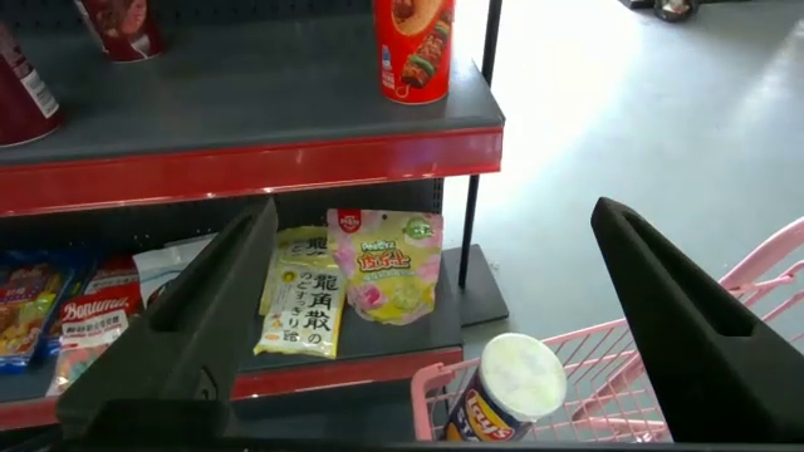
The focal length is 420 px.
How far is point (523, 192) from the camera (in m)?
1.752
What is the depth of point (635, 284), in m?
0.105
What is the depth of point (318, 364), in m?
0.648
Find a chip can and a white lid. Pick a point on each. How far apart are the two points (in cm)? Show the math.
Chip can: at (411, 20), depth ≈ 31.9 cm
White lid: at (523, 377), depth ≈ 32.1 cm
Offset across the image ≈ 28.8 cm
Depth offset = 32.1 - 31.9 = 0.2 cm
Distance = √(offset across the image² + depth offset²) = √(28.8² + 0.2²) = 28.8 cm
